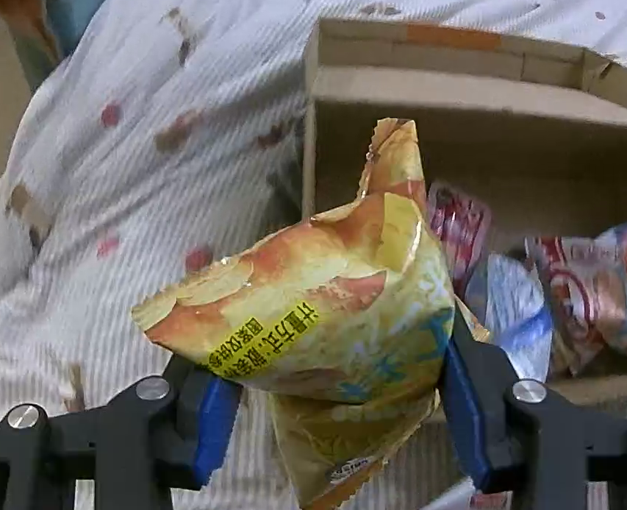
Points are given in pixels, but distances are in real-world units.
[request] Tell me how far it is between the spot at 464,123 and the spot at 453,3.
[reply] 0.399 m.
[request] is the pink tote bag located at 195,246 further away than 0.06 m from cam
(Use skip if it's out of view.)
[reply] skip
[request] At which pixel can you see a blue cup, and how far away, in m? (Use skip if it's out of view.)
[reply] skip
